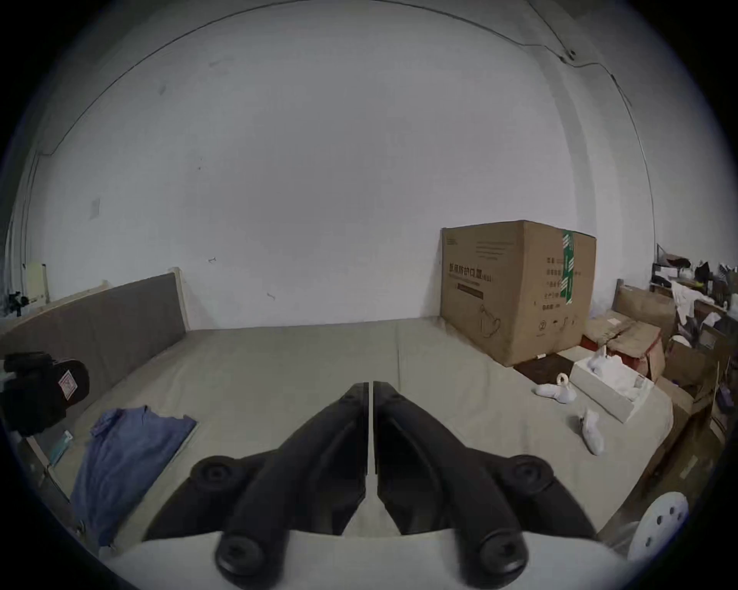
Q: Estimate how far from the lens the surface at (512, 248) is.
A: 60 cm
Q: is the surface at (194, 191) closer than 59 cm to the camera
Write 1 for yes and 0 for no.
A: 0
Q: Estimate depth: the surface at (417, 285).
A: 115 cm
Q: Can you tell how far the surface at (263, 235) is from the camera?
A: 99 cm
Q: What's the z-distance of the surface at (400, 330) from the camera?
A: 101 cm
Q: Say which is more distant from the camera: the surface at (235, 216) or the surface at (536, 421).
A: The surface at (235, 216)
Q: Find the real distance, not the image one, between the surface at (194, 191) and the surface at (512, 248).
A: 152 cm
